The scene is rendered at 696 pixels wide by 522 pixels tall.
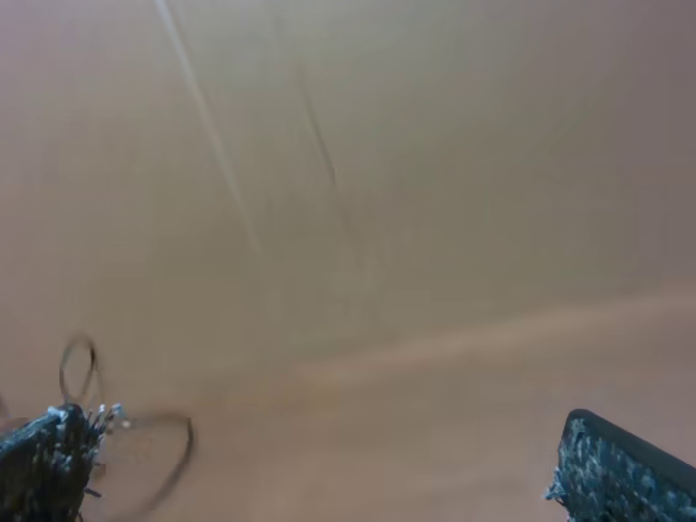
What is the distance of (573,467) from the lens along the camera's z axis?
91 mm

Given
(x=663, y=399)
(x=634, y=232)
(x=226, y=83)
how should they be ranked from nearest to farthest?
(x=663, y=399) → (x=634, y=232) → (x=226, y=83)

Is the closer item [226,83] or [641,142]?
[641,142]

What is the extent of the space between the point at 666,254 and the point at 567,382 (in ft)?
0.675

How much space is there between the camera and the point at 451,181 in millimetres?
564

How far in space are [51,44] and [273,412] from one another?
571 mm

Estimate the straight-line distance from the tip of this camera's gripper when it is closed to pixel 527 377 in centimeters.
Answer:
44.9

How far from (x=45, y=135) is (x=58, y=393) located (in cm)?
48.6

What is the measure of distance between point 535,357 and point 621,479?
47.5 cm

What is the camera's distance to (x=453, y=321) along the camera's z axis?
0.629 m

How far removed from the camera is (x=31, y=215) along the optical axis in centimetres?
72.5

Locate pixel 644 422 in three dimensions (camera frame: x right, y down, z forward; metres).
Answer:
(0.243, 0.132, 0.390)

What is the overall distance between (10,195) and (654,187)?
88.9 cm

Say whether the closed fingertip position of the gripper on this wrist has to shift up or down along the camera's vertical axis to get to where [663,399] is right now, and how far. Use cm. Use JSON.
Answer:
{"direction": "down", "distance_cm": 8.4}

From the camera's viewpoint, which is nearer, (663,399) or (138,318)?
(663,399)

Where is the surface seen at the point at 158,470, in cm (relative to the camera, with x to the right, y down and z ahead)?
(-23.0, 25.5, 56.3)

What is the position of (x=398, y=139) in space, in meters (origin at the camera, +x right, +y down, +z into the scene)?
(0.059, -0.144, 0.560)

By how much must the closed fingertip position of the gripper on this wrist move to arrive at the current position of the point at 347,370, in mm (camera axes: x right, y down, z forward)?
(2, 111, 533)

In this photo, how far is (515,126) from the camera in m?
0.526

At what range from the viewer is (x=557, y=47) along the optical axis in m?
0.489

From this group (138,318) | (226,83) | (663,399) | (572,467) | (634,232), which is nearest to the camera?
(572,467)

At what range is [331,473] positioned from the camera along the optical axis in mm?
460

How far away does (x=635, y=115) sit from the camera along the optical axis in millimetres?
496

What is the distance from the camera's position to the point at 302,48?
545 millimetres

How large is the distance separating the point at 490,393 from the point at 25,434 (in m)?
0.470

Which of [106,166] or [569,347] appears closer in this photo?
[569,347]

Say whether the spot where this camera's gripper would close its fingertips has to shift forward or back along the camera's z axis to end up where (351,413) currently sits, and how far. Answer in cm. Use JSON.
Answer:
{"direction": "forward", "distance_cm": 44.2}
